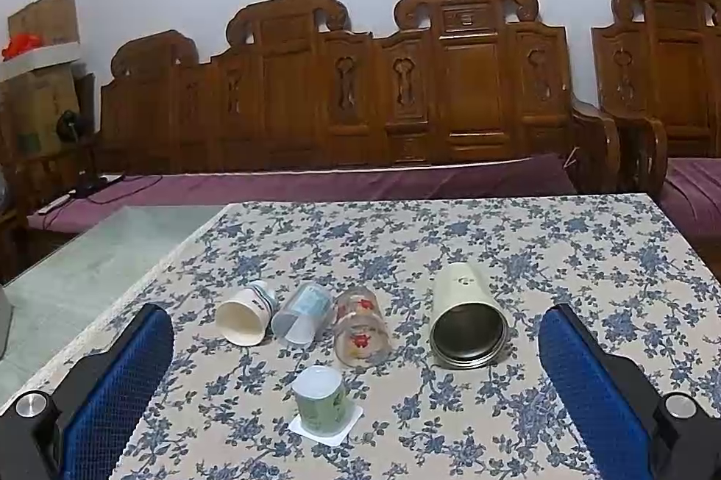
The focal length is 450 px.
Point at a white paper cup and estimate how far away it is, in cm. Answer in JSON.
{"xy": [241, 317], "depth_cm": 56.5}
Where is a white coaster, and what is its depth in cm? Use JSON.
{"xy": [294, 426], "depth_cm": 42.9}
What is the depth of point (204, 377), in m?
0.51
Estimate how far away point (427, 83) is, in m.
1.58
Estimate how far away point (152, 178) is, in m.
1.85
